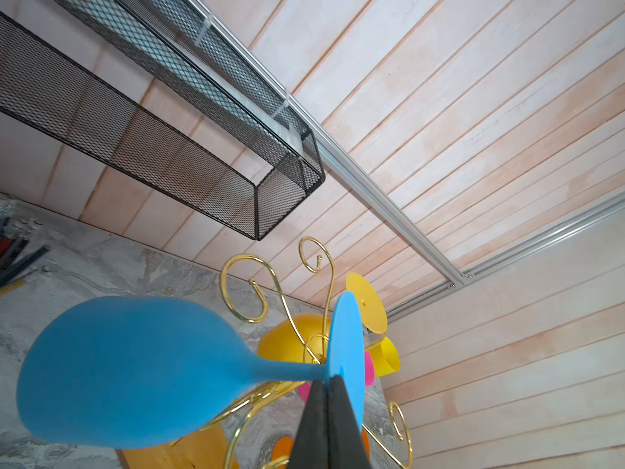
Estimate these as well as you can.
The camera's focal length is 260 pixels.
How much more distant than the surface at (91,250) is the surface at (457,453)? (Unit: centimeters) Roughly is fine. Say it as you would aloud.

twenty-six centimetres

distance from camera to the surface at (15,190)? (Unit: centimeters) Roughly is fine. Say it as you would aloud.

forty-three centimetres

Is the surface at (442,116) farther from the camera than the surface at (321,207)? (Y/N)

N

Tell me the distance between the camera and the surface at (616,398). (Unit: centimeters) Roughly is fine. Say it as you would aloud.

fifty-five centimetres

Does the surface at (583,173) sit beyond the 100 centimetres mark from the camera? (Y/N)

N

How far is the surface at (442,116) away from the surface at (321,207)? (Unit: centimeters) Roughly is fine. Say it as you would aloud.

twenty-eight centimetres

